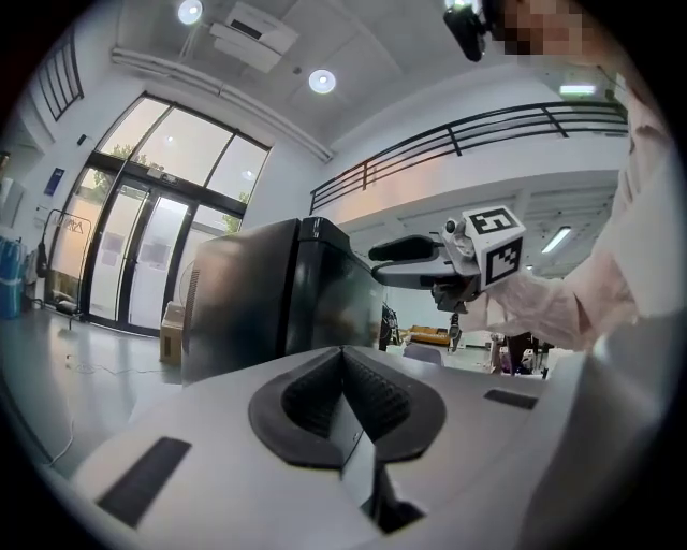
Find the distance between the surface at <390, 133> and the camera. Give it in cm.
268.0 centimetres
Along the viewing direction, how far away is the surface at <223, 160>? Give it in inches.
104.0 inches
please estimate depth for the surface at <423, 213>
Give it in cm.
249.9 centimetres
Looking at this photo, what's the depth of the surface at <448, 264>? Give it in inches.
7.0 inches
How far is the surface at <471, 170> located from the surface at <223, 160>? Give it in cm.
440.9 centimetres
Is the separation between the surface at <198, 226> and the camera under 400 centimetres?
yes
